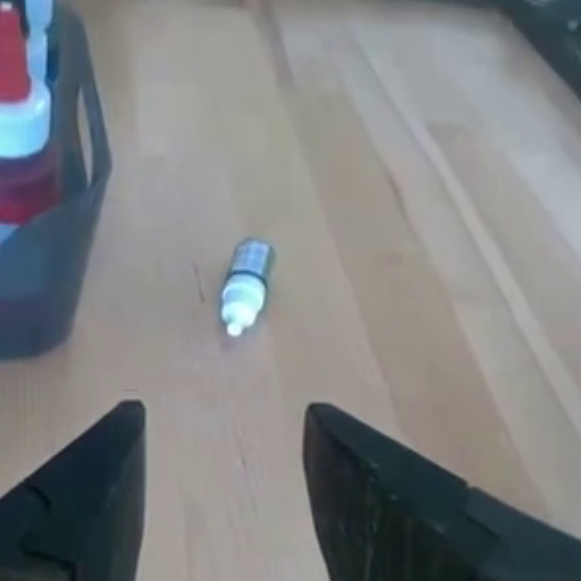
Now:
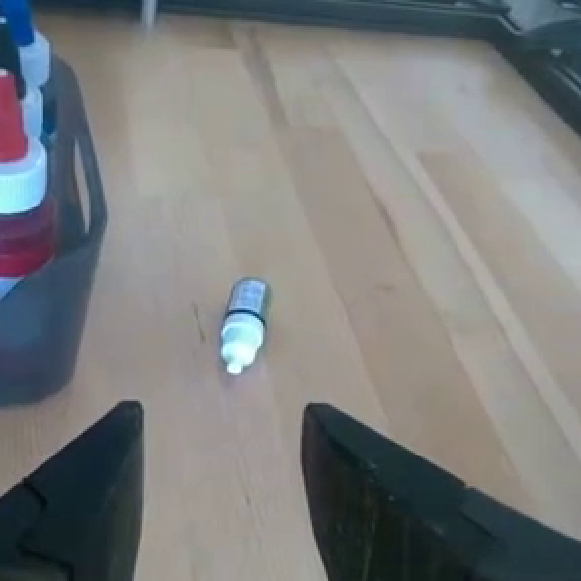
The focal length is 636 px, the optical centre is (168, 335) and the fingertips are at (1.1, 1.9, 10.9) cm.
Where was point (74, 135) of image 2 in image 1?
[78, 81]
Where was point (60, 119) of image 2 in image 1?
[63, 66]
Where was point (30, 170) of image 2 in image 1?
[33, 113]
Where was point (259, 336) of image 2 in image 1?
[261, 298]
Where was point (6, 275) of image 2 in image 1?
[5, 222]
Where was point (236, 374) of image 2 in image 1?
[236, 335]
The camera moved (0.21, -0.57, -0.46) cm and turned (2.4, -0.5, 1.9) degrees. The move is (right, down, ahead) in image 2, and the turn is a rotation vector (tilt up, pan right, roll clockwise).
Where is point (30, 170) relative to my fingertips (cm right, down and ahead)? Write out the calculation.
In image 1: (33, 113)
Lens distortion: small
Without the rotation = (33, 113) rotated by (-2.4, 0.5, -1.9) degrees = (34, 147)
Parallax in y = 147 − 170 = -23 px
Pixels from centre = 147 − 335 = -188 px
Depth = (focal length × move down − pixels from centre × move ahead) ÷ parallax = (636 × (-0.57) − (-188) × (-0.46)) ÷ (-23) = (-362.52 − 86.48) ÷ (-23) = -449 ÷ (-23) = 19.5 cm
Right of the camera = (x − centre x) × depth ÷ focal length = (30 − 168) × 19.5 ÷ 636 = -4.2 cm
Down from the camera = (y − centre y) × depth ÷ focal length = (170 − 335) × 19.5 ÷ 636 = -5.1 cm
Offset = (right, down, depth) − fingertips = (-4.2, -5.1, 19.5) − (1.1, 1.9, 10.9) = (-5.3, -7.0, 8.6) cm
Between the fingers? no
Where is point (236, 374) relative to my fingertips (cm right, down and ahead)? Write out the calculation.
In image 1: (236, 335)
Lens distortion: small, but the shift is too small to rely on once the turn is undone
Estimated depth ≈ 27.3 cm
Right of the camera = (x − centre x) × depth ÷ focal length = (236 − 168) × 27.3 ÷ 636 = 2.9 cm
Down from the camera = (y − centre y) × depth ÷ focal length = (374 − 335) × 27.3 ÷ 636 = 1.7 cm
Offset = (right, down, depth) − fingertips = (2.9, 1.7, 27.3) − (1.1, 1.9, 10.9) = (1.8, -0.2, 16.4) cm
Between the fingers? no
